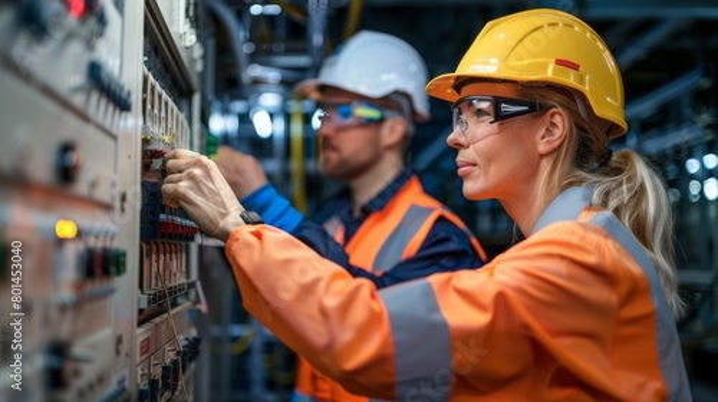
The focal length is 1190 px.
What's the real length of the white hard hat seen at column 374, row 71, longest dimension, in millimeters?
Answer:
268 millimeters
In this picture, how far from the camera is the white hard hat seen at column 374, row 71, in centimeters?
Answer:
243.7 centimeters
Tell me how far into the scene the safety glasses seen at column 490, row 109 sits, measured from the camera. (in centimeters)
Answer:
167.5 centimeters
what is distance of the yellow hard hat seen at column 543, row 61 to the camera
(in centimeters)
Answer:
165.9 centimeters
